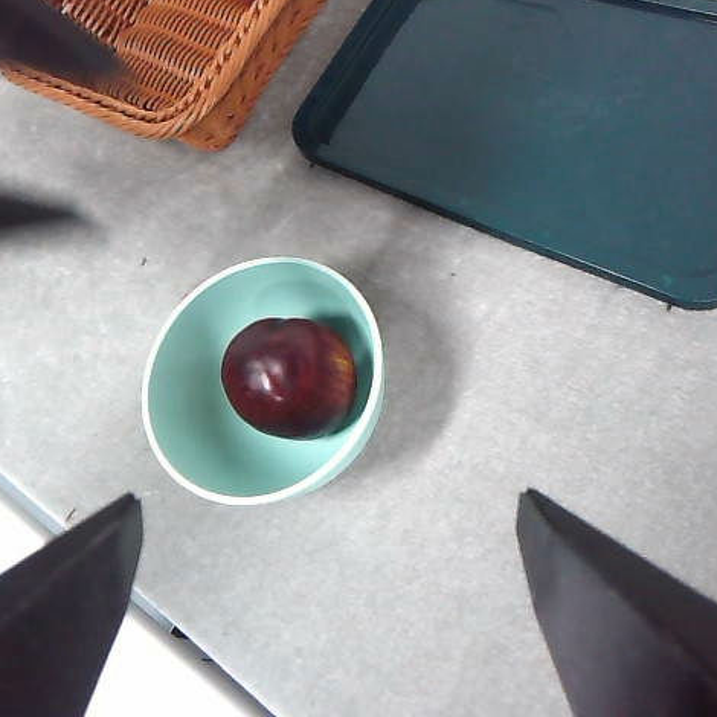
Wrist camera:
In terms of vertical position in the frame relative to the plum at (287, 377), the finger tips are further down.
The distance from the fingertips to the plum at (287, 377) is 18.5 centimetres.
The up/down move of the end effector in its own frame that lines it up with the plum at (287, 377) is 5.0 centimetres down.
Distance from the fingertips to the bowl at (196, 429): 22.1 centimetres.
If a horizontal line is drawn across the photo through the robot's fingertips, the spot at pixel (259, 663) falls below it.
